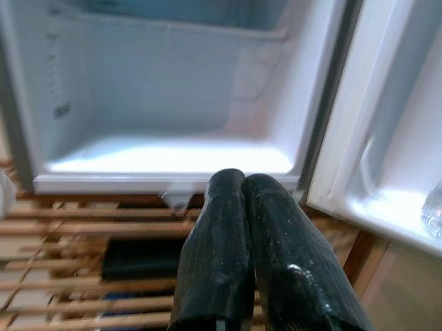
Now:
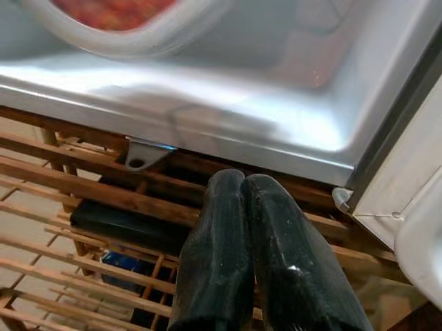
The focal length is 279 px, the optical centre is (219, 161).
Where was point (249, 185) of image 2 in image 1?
on the gripper
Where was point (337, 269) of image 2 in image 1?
on the gripper
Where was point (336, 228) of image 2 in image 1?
hidden
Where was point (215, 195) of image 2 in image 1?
on the gripper
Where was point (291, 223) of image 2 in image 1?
on the gripper
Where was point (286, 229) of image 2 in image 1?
on the gripper
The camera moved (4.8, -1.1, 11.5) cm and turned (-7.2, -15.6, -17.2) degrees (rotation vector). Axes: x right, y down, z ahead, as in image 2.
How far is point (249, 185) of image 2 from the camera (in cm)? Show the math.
Same point in image 1: it moves with the camera, so can't triangulate
Depth ~ 8.1 cm
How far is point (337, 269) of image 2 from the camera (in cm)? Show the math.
Same point in image 1: it moves with the camera, so can't triangulate
Depth ~ 6.1 cm
